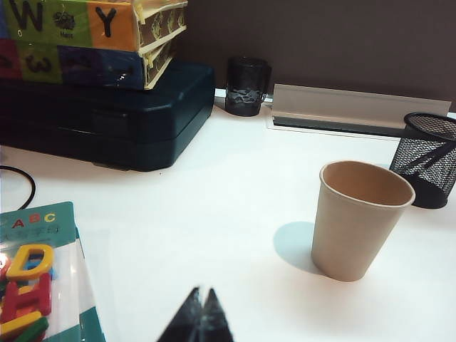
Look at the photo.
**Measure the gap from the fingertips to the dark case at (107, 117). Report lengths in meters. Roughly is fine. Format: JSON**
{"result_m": 0.35}

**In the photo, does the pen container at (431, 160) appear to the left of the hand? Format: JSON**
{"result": false}

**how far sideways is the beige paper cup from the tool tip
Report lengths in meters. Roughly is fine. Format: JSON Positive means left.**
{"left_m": -0.11}

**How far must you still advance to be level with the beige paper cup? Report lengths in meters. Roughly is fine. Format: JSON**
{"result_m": 0.14}

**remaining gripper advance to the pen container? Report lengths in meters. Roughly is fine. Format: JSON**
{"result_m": 0.29}

